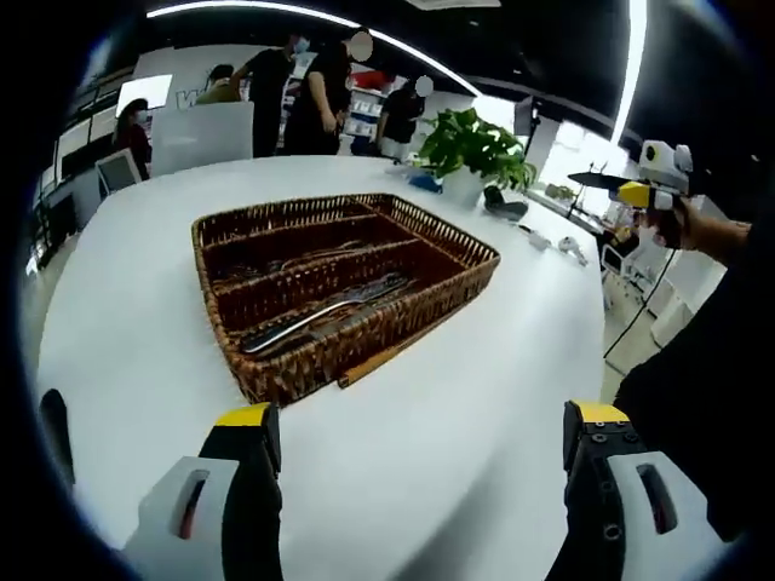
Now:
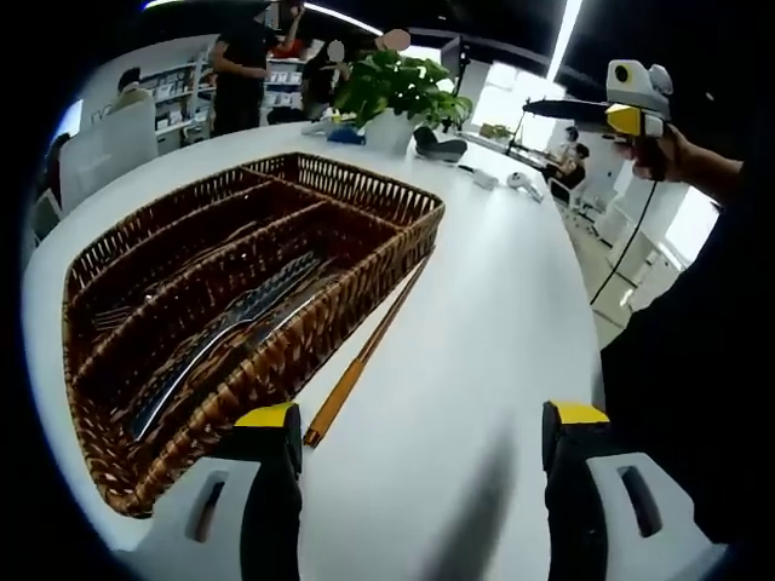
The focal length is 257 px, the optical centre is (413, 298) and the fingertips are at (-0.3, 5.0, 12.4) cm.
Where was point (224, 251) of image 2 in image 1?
[343, 255]
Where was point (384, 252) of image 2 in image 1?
[454, 281]
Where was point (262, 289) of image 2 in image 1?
[368, 286]
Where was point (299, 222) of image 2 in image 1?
[398, 249]
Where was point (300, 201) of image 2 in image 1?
[398, 234]
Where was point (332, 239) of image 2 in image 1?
[420, 266]
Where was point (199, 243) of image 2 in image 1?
[316, 244]
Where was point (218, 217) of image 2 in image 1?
[333, 230]
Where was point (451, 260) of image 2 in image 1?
[499, 299]
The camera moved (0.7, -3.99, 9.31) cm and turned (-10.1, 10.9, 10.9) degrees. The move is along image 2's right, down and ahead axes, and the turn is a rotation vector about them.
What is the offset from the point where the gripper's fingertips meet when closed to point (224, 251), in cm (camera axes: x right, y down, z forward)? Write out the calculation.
In image 1: (343, 255)
Lens distortion: too large to triangulate
Depth by eye ≈ 13.3 cm
Right of the camera ≈ -12.4 cm
Down from the camera ≈ -3.1 cm
Offset = (right, down, depth) − fingertips = (-12.4, -3.1, 13.3) − (-0.3, 5.0, 12.4) = (-12.1, -8.1, 0.9) cm
Between the fingers? no
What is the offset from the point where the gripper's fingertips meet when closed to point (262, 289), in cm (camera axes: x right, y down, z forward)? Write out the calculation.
In image 1: (368, 286)
Lens distortion: too large to triangulate
Depth by eye ≈ 17.0 cm
Right of the camera ≈ -11.4 cm
Down from the camera ≈ -0.6 cm
Offset = (right, down, depth) − fingertips = (-11.4, -0.6, 17.0) − (-0.3, 5.0, 12.4) = (-11.1, -5.6, 4.6) cm
Between the fingers? no
